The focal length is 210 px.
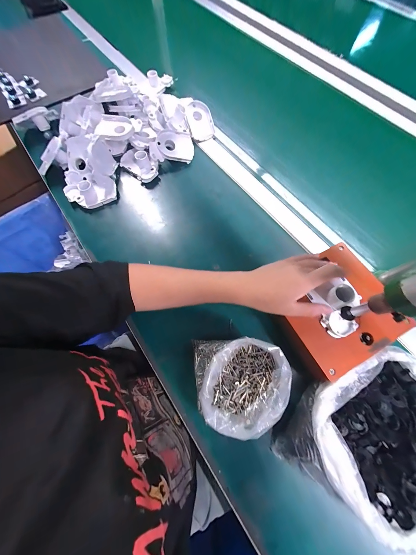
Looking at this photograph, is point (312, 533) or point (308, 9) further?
point (308, 9)

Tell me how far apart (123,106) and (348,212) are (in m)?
0.924

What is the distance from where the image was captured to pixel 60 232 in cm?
72.2

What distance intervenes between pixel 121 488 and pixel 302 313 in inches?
9.84

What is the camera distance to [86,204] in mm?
443

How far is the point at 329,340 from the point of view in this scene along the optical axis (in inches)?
11.23

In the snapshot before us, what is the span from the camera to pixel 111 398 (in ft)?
0.715

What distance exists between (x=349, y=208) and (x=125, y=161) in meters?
0.909

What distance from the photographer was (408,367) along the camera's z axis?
10.88 inches

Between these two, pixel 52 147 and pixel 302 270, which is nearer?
pixel 302 270

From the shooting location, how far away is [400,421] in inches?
10.59

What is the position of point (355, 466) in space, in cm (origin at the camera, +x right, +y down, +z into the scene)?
(17.0, 21.9, 24.3)

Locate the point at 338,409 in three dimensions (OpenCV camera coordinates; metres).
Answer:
(0.161, 0.162, 0.259)

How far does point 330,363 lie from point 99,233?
18.37 inches

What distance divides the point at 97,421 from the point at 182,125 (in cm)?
58.5

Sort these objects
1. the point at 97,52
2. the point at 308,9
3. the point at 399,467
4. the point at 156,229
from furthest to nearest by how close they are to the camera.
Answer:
the point at 308,9 → the point at 97,52 → the point at 156,229 → the point at 399,467

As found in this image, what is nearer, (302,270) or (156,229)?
(302,270)

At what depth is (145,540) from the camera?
16.0cm

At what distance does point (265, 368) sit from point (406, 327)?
19.7 cm

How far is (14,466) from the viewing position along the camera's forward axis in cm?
14.9

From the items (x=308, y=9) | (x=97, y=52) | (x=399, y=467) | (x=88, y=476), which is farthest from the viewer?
(x=308, y=9)

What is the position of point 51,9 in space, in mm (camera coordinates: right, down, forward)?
(-479, -821, 644)

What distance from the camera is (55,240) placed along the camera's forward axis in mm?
726
